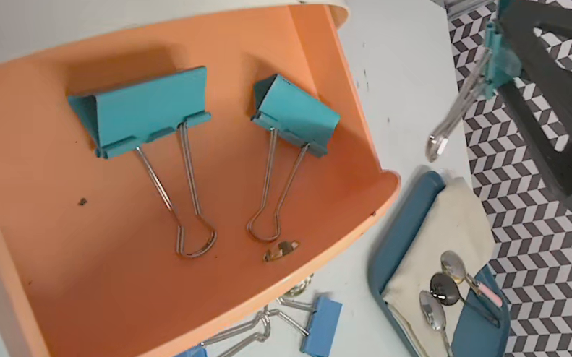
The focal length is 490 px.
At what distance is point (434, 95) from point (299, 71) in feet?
1.753

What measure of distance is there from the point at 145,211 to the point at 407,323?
0.459 metres

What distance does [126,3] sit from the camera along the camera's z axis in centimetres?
17.0

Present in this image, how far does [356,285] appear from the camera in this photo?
0.589 meters

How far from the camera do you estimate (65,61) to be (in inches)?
8.86

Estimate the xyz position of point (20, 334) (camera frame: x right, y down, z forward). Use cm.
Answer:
(-8.0, 4.4, 19.1)

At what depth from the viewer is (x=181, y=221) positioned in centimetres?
25.2

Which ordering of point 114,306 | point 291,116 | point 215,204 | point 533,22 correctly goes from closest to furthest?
point 533,22 < point 114,306 < point 215,204 < point 291,116

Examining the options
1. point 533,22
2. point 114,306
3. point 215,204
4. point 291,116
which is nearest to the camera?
point 533,22

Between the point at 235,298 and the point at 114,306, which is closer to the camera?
the point at 235,298

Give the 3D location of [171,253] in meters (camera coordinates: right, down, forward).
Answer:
(-0.047, 0.030, 0.246)

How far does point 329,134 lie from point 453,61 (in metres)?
0.667

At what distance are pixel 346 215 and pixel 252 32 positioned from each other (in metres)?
0.117

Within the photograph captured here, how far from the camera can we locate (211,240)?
0.853 ft

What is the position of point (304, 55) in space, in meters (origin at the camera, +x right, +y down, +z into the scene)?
(0.015, -0.075, 0.318)

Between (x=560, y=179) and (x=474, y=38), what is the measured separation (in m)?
0.699

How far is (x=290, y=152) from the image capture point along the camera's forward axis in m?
0.299

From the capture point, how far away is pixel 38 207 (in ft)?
0.704

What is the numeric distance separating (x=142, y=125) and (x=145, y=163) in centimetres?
1.7

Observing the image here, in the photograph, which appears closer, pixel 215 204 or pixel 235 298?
pixel 235 298

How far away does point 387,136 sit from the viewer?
2.209ft

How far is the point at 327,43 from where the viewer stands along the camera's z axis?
305 mm

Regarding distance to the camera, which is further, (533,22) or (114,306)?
(114,306)
